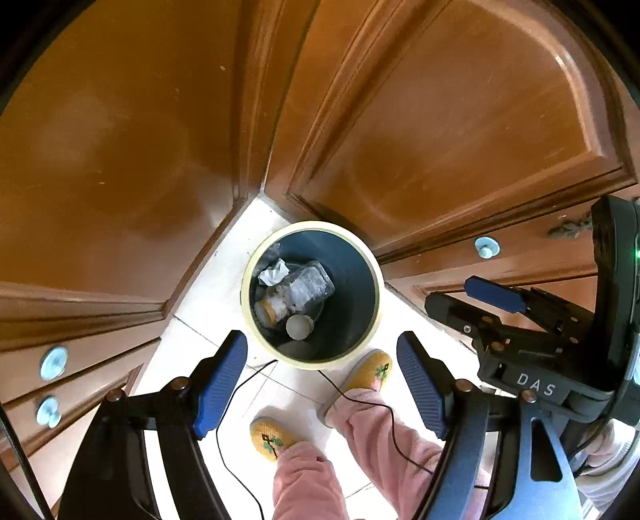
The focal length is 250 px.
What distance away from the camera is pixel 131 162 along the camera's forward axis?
11.4 centimetres

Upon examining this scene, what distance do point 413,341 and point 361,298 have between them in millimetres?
376

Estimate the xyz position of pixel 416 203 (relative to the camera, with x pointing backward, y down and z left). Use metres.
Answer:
(-0.320, -0.095, -0.136)

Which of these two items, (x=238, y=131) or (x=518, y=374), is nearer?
(x=518, y=374)

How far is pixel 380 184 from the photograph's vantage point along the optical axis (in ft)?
1.095

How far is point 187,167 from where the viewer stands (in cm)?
19.1

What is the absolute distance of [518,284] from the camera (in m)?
0.294

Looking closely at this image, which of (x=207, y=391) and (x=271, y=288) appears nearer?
(x=207, y=391)

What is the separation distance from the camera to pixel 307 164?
1.278 ft

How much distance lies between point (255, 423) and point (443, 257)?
55.7cm

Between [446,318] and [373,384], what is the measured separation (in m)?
0.529

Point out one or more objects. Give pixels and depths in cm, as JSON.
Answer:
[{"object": "pale tiled floor", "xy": [212, 280], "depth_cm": 54.2}]

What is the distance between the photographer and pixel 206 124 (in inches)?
6.59

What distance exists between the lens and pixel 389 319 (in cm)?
67.0

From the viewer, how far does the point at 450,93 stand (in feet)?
0.509

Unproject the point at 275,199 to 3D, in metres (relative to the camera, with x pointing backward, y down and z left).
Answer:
(-0.586, -0.176, 0.106)

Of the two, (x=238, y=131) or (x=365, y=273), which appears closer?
(x=238, y=131)

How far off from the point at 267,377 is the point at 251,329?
0.895 ft
